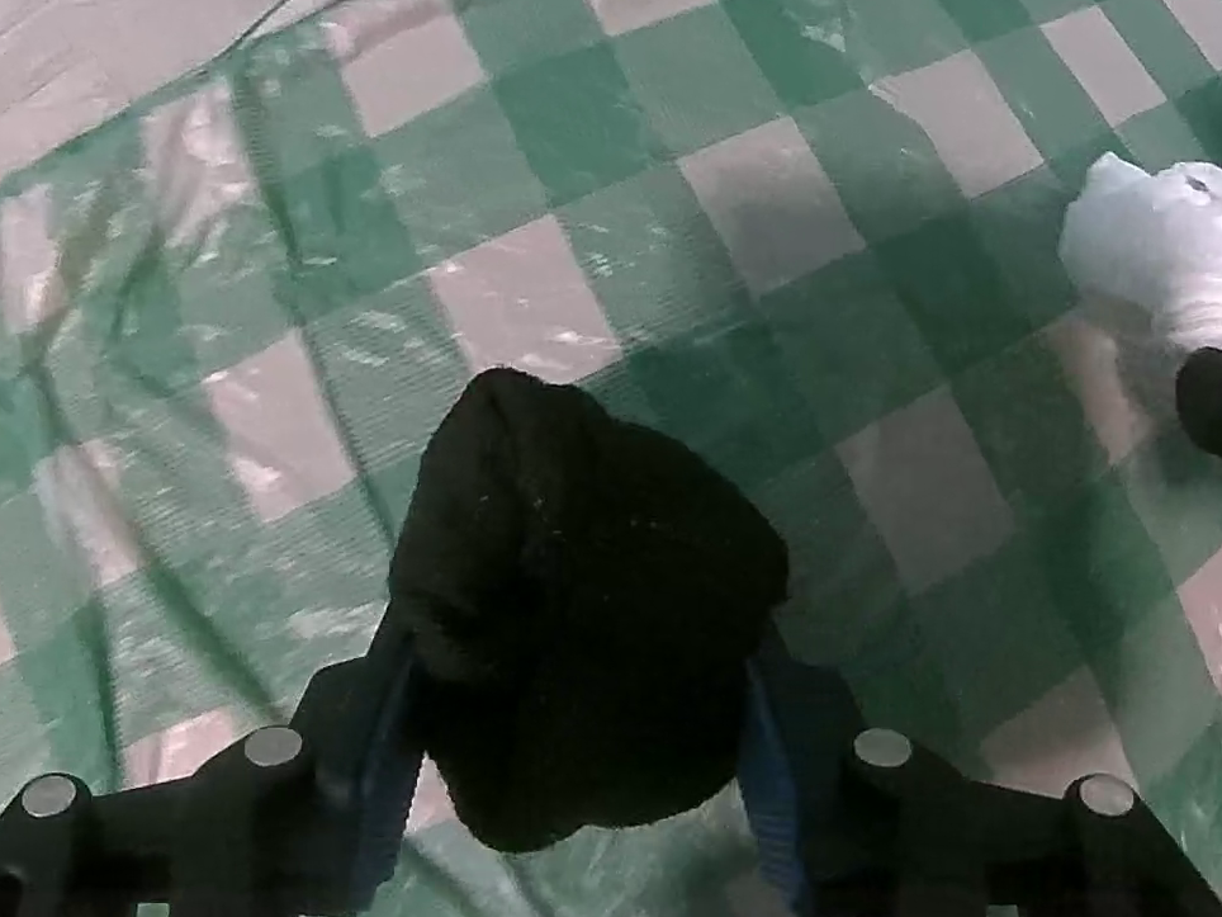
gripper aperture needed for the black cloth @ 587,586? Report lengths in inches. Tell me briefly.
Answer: The real width of the black cloth @ 587,586 is roughly 1.9 inches.
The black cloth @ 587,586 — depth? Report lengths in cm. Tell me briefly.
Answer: The range from the camera to the black cloth @ 587,586 is 9.0 centimetres.
